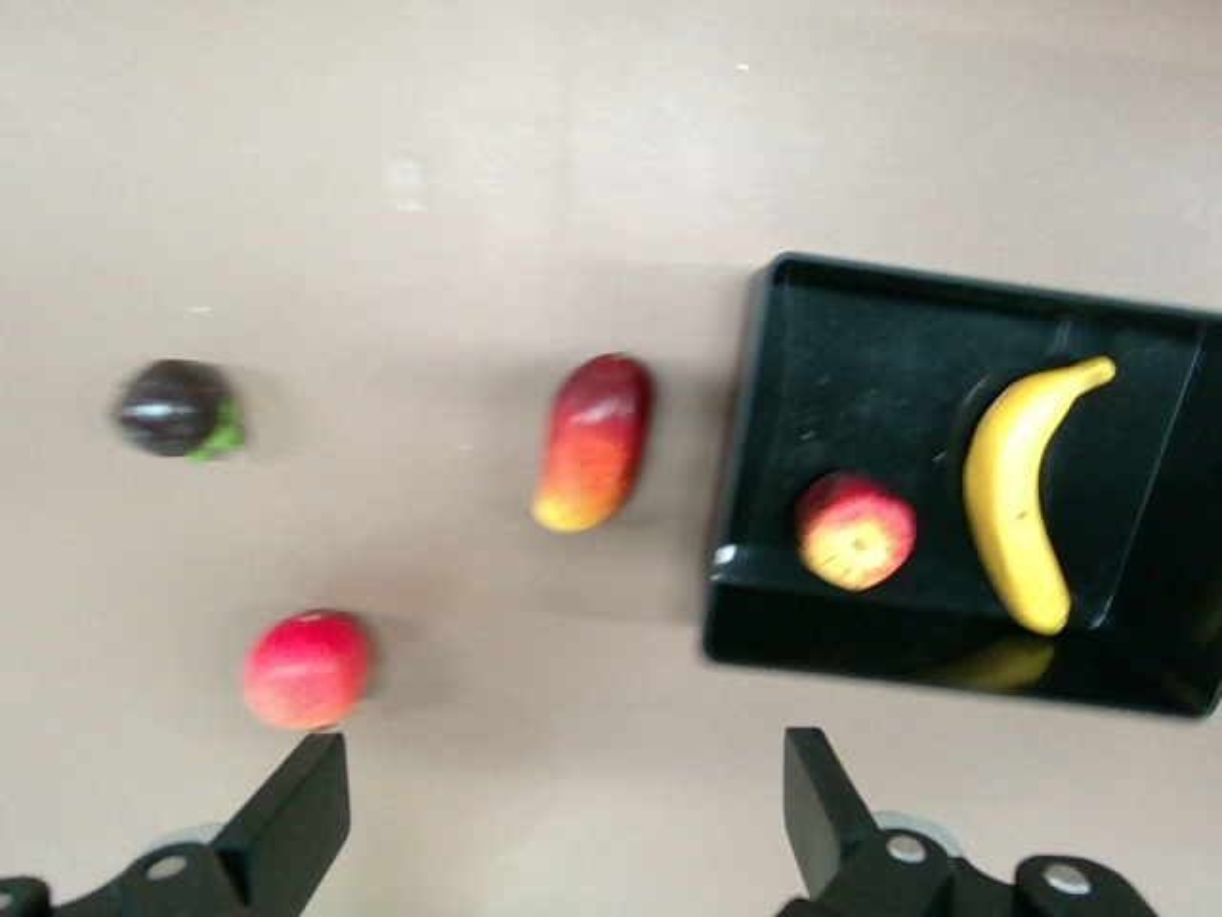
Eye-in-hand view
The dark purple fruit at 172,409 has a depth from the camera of 45.3 cm.
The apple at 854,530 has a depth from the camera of 45.6 cm.
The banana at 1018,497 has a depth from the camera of 47.7 cm.
